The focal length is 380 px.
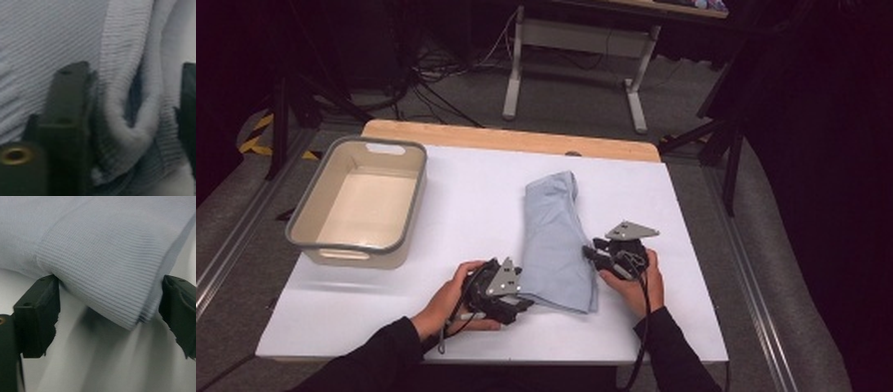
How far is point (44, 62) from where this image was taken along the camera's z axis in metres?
0.114

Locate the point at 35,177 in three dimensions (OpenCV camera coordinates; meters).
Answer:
(-0.010, 0.013, 0.064)

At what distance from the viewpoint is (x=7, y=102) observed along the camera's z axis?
0.107 m

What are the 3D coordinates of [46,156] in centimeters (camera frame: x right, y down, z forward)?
(-0.9, 1.1, 7.0)

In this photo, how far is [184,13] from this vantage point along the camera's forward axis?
15.6cm

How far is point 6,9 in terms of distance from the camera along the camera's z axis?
0.408 ft

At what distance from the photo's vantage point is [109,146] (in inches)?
3.64

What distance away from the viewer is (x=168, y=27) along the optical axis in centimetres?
15.2

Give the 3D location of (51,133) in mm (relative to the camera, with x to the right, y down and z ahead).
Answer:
(-9, 7, 74)

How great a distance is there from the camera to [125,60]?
10.9 cm

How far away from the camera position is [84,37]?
4.79 inches

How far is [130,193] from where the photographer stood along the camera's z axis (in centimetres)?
10.5

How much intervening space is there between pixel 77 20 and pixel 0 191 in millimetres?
75
